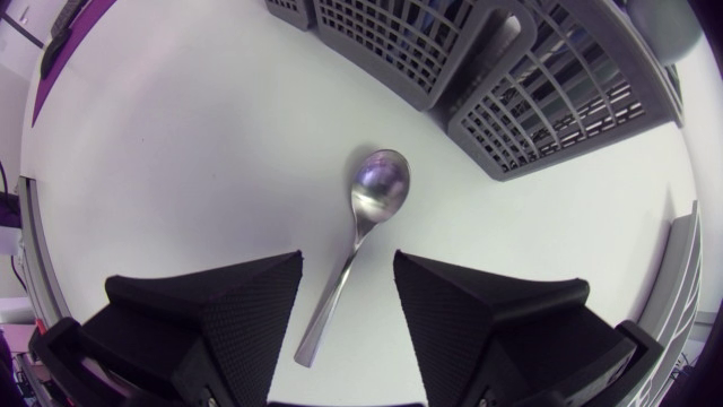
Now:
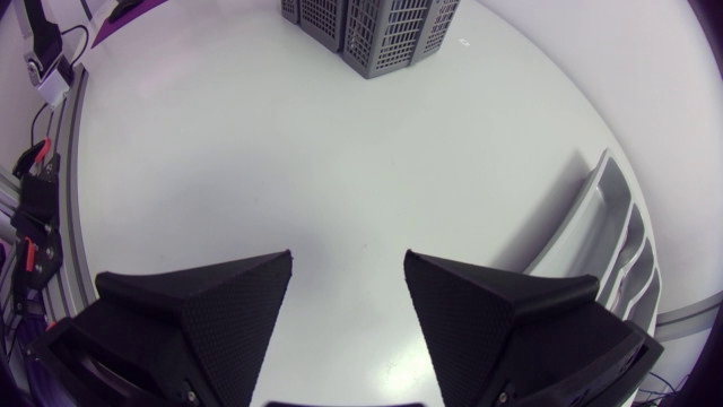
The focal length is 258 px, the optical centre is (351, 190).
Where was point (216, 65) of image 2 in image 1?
[181, 179]
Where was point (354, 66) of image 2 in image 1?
[472, 151]
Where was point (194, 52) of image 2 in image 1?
[136, 143]
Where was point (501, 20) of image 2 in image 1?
out of view
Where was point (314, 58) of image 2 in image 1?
[383, 131]
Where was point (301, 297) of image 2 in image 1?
out of view
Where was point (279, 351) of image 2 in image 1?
out of view
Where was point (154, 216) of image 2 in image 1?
out of view
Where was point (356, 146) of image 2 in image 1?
hidden
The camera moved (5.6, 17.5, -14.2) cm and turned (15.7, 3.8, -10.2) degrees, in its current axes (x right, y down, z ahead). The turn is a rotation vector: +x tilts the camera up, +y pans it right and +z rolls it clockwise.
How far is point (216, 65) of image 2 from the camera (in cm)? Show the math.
Match in image 1: (181, 179)
Lens distortion: too large to triangulate
Estimated depth ≈ 27.5 cm
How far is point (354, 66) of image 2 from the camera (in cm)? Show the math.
Match in image 1: (472, 151)
Lens distortion: too large to triangulate
Estimated depth ≈ 28.1 cm
